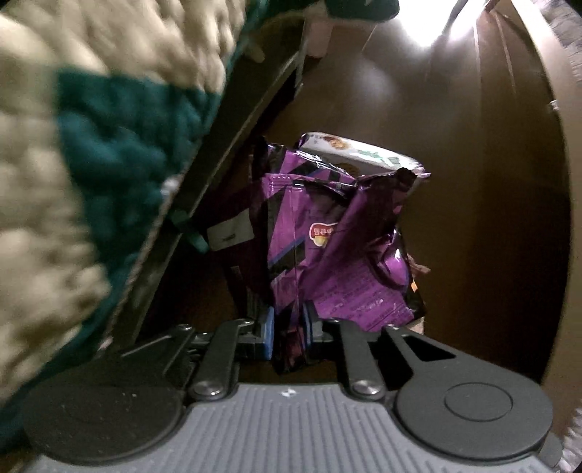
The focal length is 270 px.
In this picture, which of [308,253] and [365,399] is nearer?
[365,399]

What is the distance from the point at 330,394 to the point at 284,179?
0.099 meters

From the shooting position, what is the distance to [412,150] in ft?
1.142

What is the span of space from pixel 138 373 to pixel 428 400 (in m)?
0.074

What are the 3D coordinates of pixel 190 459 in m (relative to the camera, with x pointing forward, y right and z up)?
(0.037, -0.018, -0.041)

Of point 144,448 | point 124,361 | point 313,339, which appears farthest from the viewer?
point 313,339

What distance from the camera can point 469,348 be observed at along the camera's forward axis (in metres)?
0.300

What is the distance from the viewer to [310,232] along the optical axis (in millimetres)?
133

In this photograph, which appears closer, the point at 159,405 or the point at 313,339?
the point at 159,405

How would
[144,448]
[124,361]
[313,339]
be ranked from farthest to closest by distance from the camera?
[313,339] > [124,361] > [144,448]

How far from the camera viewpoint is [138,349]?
2.88 inches

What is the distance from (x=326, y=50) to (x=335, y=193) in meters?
0.382

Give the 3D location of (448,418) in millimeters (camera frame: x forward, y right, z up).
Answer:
(42, 36, -38)

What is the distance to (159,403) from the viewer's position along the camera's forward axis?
51mm

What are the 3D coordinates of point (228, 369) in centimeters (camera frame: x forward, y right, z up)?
(6.6, -1.5, -3.4)

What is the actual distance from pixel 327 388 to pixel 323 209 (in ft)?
0.304

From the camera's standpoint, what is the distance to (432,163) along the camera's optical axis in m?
0.346

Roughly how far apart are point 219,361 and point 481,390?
71mm

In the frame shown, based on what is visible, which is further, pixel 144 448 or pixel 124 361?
pixel 124 361

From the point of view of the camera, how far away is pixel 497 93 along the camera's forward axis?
0.393 metres

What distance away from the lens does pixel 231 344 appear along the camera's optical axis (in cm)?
8.1

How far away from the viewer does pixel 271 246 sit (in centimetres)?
12.8

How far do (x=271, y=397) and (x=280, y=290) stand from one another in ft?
0.235
